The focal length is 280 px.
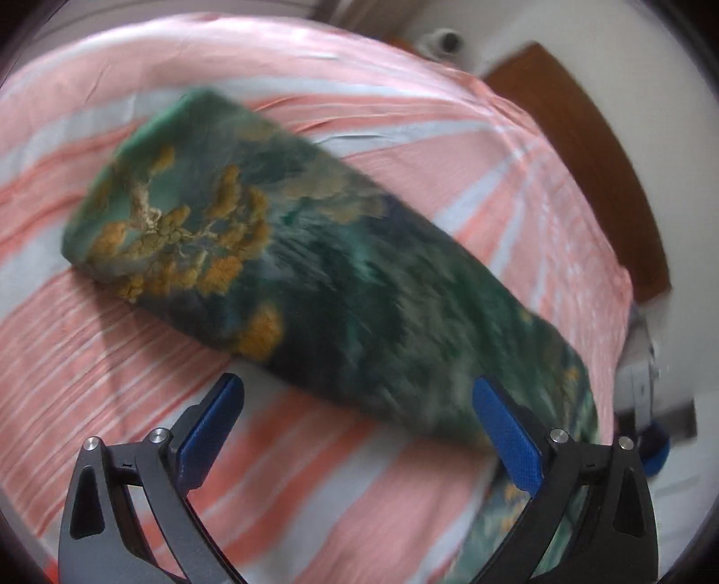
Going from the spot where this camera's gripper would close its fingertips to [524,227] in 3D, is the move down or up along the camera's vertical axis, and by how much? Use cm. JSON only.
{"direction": "up", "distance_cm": 15.3}

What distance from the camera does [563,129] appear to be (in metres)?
1.090

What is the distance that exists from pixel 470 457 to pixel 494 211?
0.304m

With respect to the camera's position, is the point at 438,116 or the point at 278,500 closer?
the point at 278,500

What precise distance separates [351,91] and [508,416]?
1.019ft

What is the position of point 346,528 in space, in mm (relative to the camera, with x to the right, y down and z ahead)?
(-6, 109, 99)

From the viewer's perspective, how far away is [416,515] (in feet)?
0.396

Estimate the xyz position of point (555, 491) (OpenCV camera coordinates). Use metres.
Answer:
(0.045, 0.044, 0.040)

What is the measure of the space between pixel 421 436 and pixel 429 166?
0.251 meters

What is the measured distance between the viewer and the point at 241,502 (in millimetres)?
83

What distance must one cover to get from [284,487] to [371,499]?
1.80 inches

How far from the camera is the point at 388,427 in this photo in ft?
0.446

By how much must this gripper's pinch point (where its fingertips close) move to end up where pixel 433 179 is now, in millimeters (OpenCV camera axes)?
(77, -157, 127)

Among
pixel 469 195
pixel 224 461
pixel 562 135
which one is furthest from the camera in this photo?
pixel 562 135

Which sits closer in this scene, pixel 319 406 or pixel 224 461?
pixel 224 461

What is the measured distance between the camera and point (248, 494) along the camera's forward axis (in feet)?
0.282

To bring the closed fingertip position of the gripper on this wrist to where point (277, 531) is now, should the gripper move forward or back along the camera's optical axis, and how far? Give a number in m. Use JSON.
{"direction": "back", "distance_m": 0.047}

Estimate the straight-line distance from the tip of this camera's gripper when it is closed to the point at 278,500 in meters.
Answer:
0.072

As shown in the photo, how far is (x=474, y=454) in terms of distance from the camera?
0.160m

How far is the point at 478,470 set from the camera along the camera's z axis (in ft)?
0.514

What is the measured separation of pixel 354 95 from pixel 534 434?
0.313 meters

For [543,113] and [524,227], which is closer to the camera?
[524,227]

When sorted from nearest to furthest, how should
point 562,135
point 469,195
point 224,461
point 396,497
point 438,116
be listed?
point 224,461 < point 396,497 < point 469,195 < point 438,116 < point 562,135

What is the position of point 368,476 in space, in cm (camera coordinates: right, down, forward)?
(0.5, 8.8, 11.7)

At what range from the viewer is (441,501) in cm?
13.2

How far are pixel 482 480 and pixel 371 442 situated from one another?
106 mm

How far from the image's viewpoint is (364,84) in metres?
0.265
